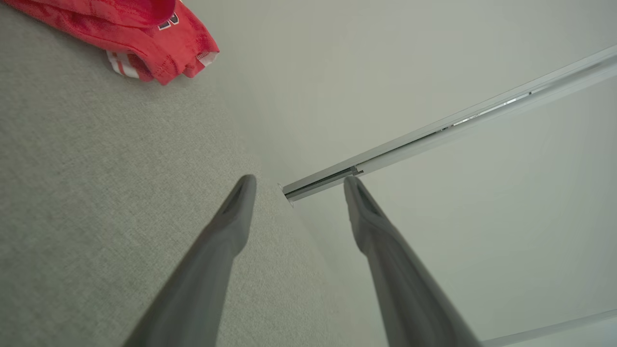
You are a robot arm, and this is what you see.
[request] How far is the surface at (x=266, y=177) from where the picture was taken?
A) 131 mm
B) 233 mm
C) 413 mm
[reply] C)
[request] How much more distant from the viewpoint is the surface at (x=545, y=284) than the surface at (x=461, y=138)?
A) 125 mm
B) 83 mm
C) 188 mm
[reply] C)
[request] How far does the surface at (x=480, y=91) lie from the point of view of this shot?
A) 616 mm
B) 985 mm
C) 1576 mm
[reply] A)
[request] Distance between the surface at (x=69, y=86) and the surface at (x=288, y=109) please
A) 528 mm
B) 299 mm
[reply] A)
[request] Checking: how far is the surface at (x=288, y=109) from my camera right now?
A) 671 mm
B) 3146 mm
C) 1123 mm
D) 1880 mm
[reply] A)
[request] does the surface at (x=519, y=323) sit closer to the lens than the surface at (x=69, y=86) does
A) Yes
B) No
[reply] B)
